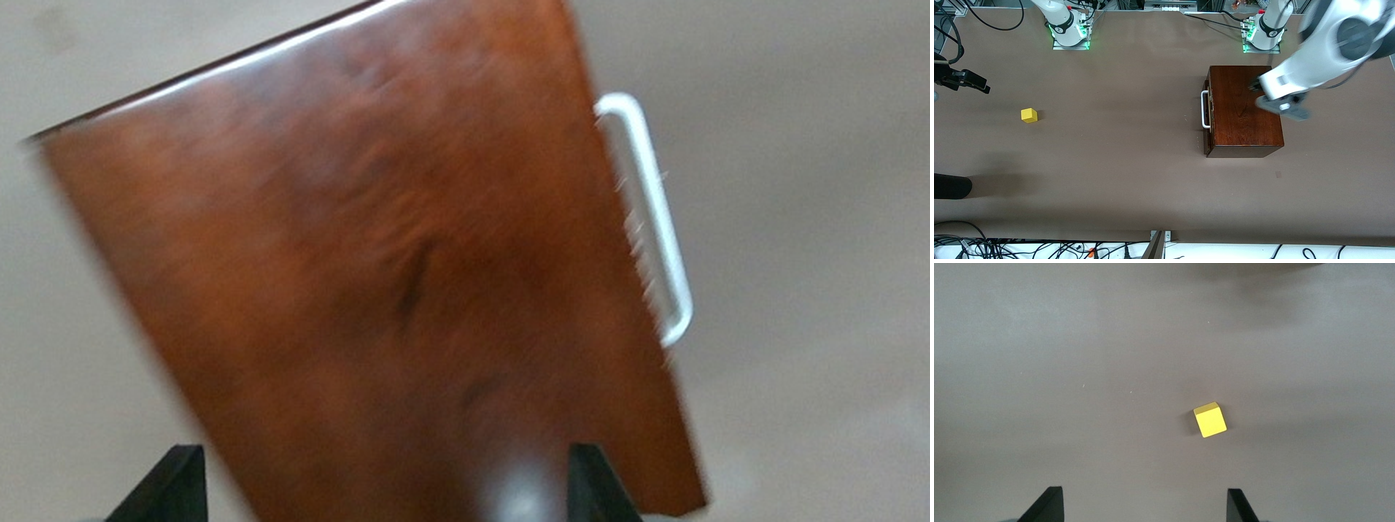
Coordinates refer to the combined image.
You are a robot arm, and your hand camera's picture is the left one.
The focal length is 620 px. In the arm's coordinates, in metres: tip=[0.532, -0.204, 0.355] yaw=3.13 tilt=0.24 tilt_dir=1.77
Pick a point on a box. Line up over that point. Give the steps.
Box: pixel (389, 316)
Spot straight below the gripper: (388, 257)
Gap right in the image: about 0.000 m
Gap up in the image: about -0.033 m
Image right, in the arm's axes = (cos(yaw), sin(yaw)) = (cos(3.13), sin(3.13)) = (-1.000, 0.012)
Image up, in the arm's axes = (-sin(yaw), cos(yaw)) = (-0.012, -1.000)
Move = gap right * image right + gap up * image up = 0.000 * (-1.000, 0.012) + (-0.033) * (-0.012, -1.000) = (0.000, 0.033) m
New position = tip + move = (0.532, -0.204) + (0.000, 0.033) = (0.532, -0.171) m
Length of the move = sqrt(0.000^2 + 0.033^2) = 0.033 m
Lined up already (within 0.02 m)? 0.033 >= 0.02, so no
